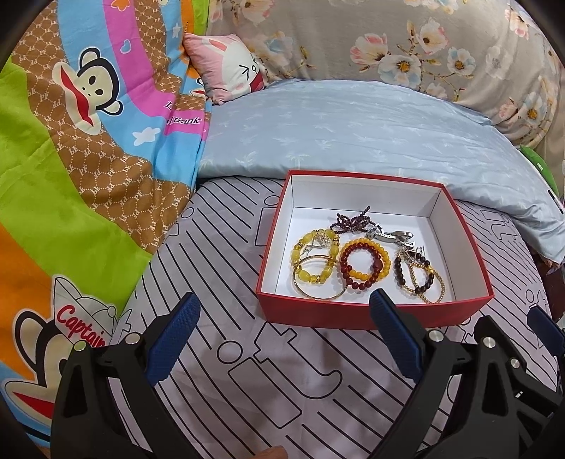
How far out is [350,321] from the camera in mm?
175

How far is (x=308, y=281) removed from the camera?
23.7cm

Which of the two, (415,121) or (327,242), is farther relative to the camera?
(415,121)

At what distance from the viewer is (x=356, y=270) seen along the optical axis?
0.241 m

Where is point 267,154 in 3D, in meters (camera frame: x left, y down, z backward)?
(0.027, -0.135, -0.377)

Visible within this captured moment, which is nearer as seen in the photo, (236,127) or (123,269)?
(123,269)

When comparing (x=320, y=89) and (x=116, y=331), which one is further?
(x=320, y=89)

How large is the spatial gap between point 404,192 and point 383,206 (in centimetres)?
4.0

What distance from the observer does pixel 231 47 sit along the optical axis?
638 millimetres

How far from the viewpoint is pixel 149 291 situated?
234 millimetres

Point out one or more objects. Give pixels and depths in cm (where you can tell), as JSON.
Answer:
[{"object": "blue pillow", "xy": [353, 131], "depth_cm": 44.4}, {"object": "yellow bead bracelet", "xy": [315, 257]}, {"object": "gold bangle", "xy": [320, 279]}, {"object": "red box", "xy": [357, 314], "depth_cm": 16.1}, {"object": "red-and-amber bracelet", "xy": [364, 263]}, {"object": "striped bed cover", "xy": [247, 371], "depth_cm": 17.2}]

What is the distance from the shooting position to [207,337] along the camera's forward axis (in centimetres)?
19.7

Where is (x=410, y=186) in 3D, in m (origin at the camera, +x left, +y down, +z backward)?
(-0.179, -0.060, -0.263)

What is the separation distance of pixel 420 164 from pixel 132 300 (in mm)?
516

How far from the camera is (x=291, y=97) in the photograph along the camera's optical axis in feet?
2.252

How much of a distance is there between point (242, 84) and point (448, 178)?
798 millimetres

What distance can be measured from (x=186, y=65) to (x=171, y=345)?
2.817 ft

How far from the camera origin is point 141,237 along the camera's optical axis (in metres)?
0.322
